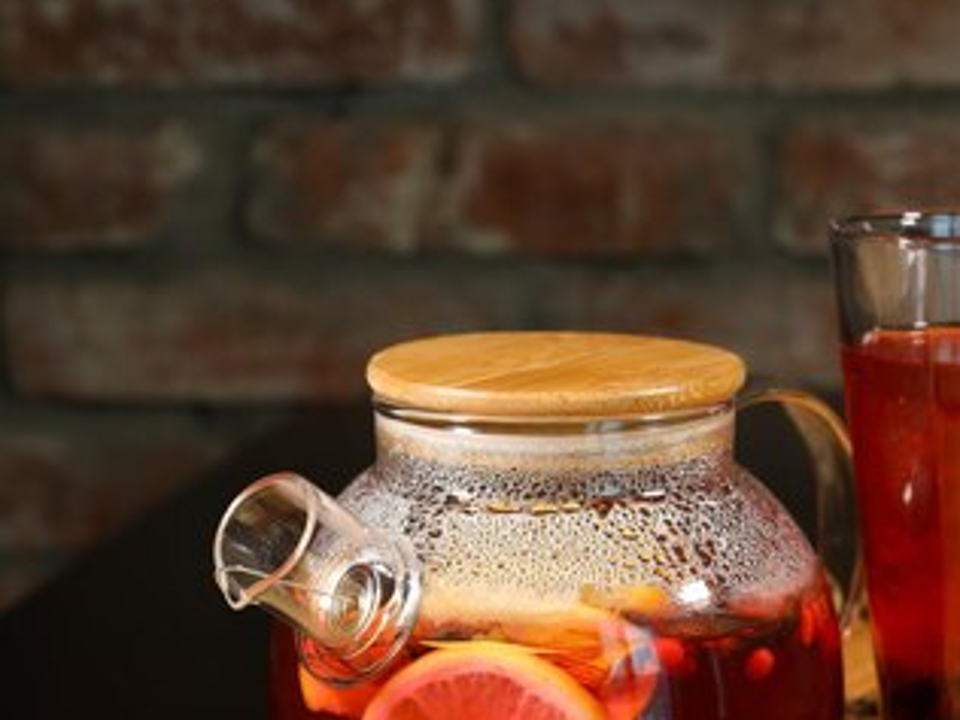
Question: Is it more than 4.1ft from the camera to pixel (x=572, y=432)? Reply YES or NO.
Answer: NO

Question: Could you estimate how far the teapot handle near (x=824, y=487) is from the camera, in feet? Roughly is fine.
Answer: 3

Question: How much more distant than the glass teapot near (x=545, y=642) is pixel (x=150, y=65), in feet? Roughly is fine.
Answer: 3

Question: Which one's further back, the wooden teapot lid or the red brick near (x=776, y=19)?
Answer: red brick

Question: the depth at pixel (x=387, y=110), in feet? Roughly is fine.
Answer: 6

